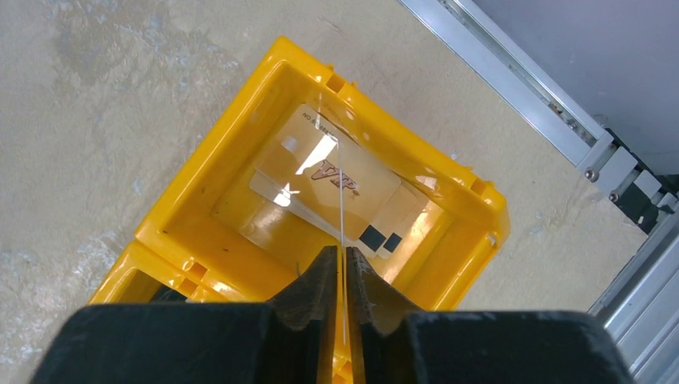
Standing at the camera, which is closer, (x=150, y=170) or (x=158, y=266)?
(x=158, y=266)

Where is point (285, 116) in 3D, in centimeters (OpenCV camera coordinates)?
(-4.0, -5.3, 22.8)

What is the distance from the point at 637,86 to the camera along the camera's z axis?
0.235 metres

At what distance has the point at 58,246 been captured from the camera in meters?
0.231

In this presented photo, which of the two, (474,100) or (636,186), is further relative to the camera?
(636,186)

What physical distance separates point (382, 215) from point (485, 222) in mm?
68

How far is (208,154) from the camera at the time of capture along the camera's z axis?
0.531 ft

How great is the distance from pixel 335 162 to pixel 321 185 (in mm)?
18

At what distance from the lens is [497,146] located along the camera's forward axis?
25.5cm

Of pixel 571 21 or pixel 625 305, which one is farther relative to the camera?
pixel 625 305

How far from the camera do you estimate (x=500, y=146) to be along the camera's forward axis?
25.5cm

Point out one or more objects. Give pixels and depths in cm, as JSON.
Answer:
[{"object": "metal rail", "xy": [520, 88], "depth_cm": 27.0}, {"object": "tan-orange credit card", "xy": [335, 179], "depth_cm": 23.4}, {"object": "thin credit card", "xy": [341, 200], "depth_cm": 23.6}, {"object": "orange bin", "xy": [193, 192], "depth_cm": 16.7}]

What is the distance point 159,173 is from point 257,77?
0.117 m

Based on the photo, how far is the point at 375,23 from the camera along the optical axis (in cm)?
24.2

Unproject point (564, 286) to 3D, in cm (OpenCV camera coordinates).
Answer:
(17.0, 6.9, 26.8)

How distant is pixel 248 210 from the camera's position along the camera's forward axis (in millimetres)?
237

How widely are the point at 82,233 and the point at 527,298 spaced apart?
324 millimetres

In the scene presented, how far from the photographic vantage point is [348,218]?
9.35 inches
